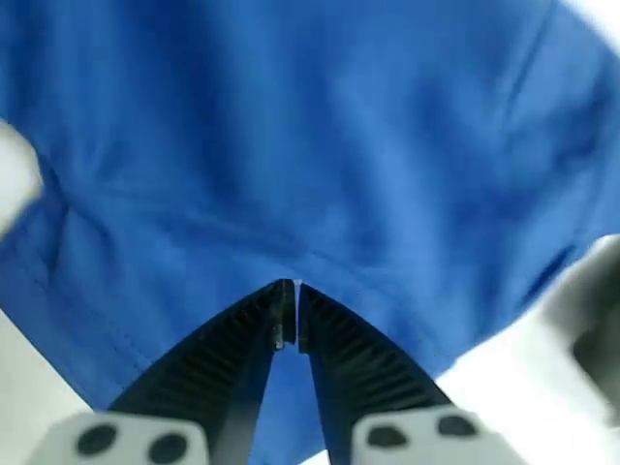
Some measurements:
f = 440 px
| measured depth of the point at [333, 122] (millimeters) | 143 |
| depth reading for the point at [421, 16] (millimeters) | 137 |
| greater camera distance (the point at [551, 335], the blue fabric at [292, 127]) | point at [551, 335] |
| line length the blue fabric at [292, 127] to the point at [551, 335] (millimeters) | 124 |
